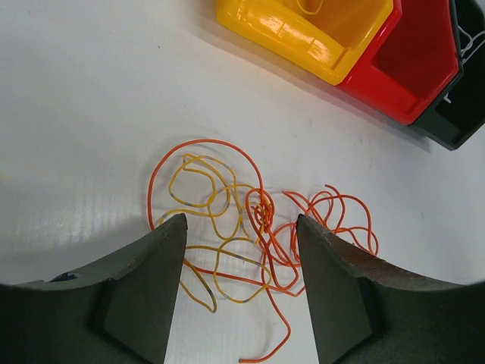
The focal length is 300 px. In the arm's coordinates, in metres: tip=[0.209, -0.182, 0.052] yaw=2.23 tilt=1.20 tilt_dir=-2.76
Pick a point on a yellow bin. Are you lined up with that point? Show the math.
Yellow bin: pixel (326, 42)
Going straight down, the gripper lands at: (197, 230)
Offset right in the picture ≈ 0.077 m
Offset up in the picture ≈ 0.142 m
Picture right, in the arm's axes = (cos(yaw), sin(yaw)) = (cos(2.23), sin(2.23)) = (-0.612, 0.790)
Picture up, in the arm's axes = (-sin(yaw), cos(yaw)) = (-0.790, -0.612)
Move = offset right * picture right + offset up * picture up = 0.077 * (-0.612, 0.790) + 0.142 * (-0.790, -0.612) = (-0.159, -0.026) m
Target = tip + move = (0.209, -0.182) + (-0.159, -0.026) = (0.050, -0.208) m
Length of the move = sqrt((-0.159)^2 + (-0.026)^2) = 0.161 m
Lined up (within 0.02 m)? 0.161 >= 0.02, so no
